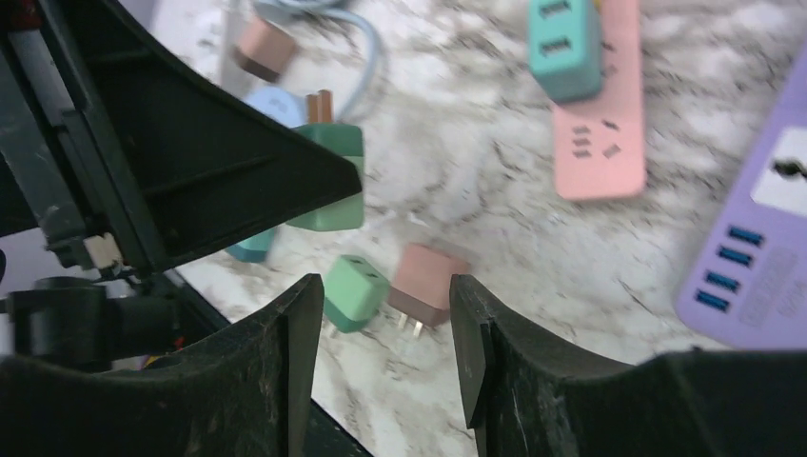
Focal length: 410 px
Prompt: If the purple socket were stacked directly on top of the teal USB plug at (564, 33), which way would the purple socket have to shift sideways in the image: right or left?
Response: Left.

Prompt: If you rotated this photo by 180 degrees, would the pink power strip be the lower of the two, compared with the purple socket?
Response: Yes.

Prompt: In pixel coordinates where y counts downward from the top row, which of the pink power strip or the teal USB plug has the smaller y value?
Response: The teal USB plug.

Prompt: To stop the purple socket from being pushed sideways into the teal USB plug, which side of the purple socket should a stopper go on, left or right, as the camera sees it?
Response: Left.

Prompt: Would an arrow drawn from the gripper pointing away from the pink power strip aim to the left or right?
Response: Left.

